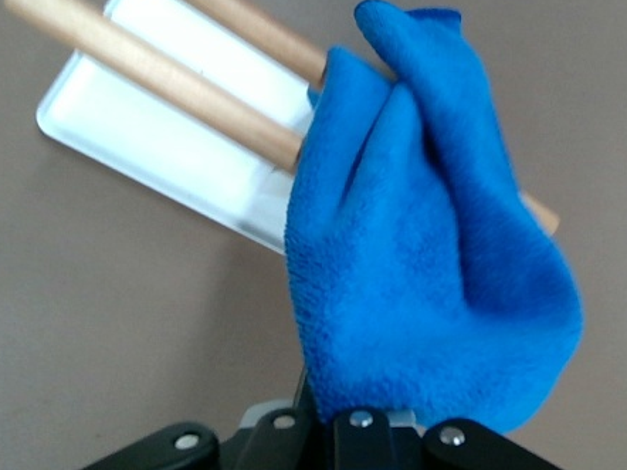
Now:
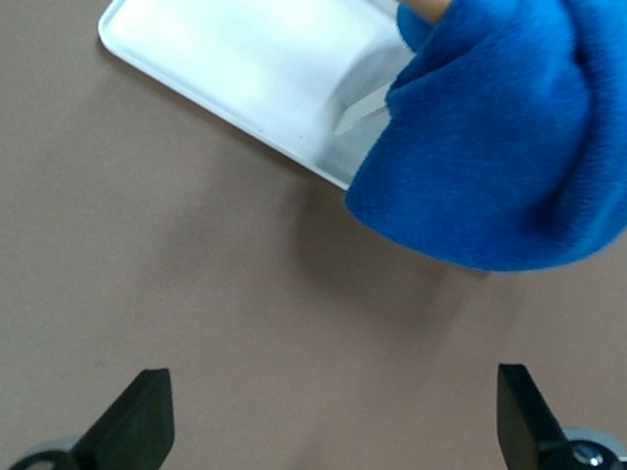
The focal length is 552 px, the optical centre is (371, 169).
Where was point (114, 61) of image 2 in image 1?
[54, 143]
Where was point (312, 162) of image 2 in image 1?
[236, 224]
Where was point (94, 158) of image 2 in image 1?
[40, 231]
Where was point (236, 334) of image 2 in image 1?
[171, 373]
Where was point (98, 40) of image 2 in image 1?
[37, 127]
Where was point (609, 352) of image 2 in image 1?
hidden
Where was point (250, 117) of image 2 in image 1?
[180, 184]
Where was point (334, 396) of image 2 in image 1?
hidden
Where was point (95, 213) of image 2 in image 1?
[44, 279]
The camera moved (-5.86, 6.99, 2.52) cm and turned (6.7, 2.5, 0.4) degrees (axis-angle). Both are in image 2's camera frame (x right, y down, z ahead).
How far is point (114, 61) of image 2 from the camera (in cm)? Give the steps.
In image 1: (54, 143)
Lens distortion: small
Corrected for the turn = (54, 143) rotated by (-6.7, -2.5, -0.4) degrees = (21, 210)
Disparity in y = 210 − 61 = 149 px
Pixels from centre = 210 − 169 = 41 px
Depth = (focal length × move down − pixels from centre × move ahead) / disparity = (552 × 6.99 − 41 × 2.52) / 149 = (3858.48 − 103.32) / 149 = 3755.16 / 149 = 25.2 cm
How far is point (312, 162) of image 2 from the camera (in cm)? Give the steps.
In image 1: (236, 224)
Lens distortion: small
Corrected for the turn = (236, 224) rotated by (-6.7, -2.5, -0.4) degrees = (208, 292)
Disparity in y = 292 − 162 = 130 px
Pixels from centre = 292 − 169 = 123 px
Depth = (focal length × move down − pixels from centre × move ahead) / disparity = (552 × 6.99 − 123 × 2.52) / 130 = (3858.48 − 309.96) / 130 = 3548.52 / 130 = 27.3 cm
